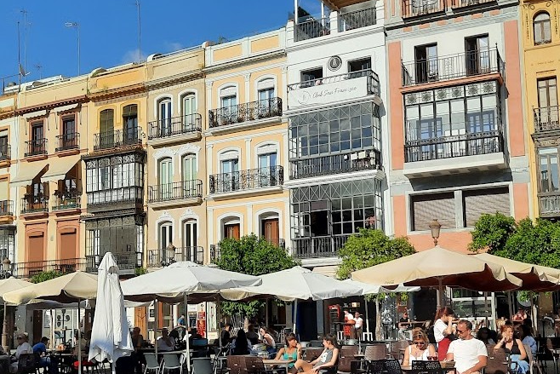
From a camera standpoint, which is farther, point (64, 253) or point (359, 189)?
point (64, 253)

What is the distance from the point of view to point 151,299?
1952 centimetres

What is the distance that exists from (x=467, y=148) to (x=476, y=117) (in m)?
1.23

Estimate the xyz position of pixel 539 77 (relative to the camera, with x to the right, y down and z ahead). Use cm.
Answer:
(984, -411, 2856)

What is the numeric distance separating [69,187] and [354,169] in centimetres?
1697

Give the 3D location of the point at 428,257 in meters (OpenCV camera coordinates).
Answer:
(2.77, 1.33, 13.77)

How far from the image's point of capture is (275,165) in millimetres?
33731

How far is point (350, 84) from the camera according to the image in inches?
1232

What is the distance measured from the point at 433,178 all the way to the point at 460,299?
498cm

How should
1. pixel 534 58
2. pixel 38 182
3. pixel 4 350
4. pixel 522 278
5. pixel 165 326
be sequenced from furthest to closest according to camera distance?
1. pixel 38 182
2. pixel 165 326
3. pixel 534 58
4. pixel 4 350
5. pixel 522 278

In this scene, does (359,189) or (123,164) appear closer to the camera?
(359,189)

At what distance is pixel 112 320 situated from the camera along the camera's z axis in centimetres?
1405

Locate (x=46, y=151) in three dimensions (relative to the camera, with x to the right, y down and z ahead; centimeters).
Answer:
(-1295, -197, 4053)

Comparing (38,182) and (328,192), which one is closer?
(328,192)

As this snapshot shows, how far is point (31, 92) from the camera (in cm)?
4190

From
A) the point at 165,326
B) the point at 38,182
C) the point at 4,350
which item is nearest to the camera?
the point at 4,350

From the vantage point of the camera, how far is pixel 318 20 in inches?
1363

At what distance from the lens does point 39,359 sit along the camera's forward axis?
17.3 m

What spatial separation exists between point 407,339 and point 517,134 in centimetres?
1458

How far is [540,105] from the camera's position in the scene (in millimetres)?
28434

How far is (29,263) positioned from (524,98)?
2653 cm

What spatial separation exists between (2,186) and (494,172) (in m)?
27.5

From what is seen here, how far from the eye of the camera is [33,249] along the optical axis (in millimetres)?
39884
